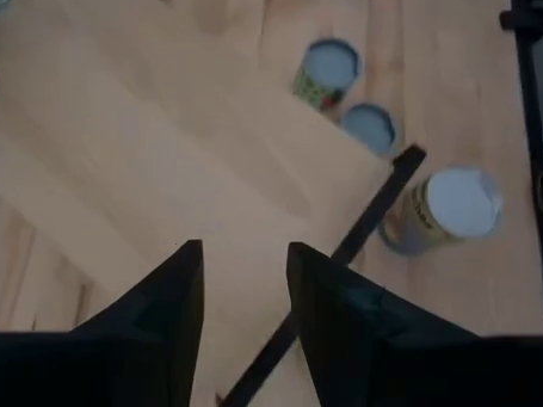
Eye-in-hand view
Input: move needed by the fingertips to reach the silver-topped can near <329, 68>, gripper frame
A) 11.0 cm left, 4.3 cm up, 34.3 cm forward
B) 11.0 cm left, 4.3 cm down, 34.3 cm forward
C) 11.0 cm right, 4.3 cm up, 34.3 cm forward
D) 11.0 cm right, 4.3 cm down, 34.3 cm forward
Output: C)
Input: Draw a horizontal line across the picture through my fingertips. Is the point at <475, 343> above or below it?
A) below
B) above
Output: A)
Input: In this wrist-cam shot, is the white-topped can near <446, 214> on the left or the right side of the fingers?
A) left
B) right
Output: B)
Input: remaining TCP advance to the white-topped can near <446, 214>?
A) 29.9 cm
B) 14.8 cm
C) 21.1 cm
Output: C)
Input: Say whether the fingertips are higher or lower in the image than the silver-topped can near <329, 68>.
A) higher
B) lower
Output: B)
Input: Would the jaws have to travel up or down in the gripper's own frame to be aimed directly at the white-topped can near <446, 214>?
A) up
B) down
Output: B)
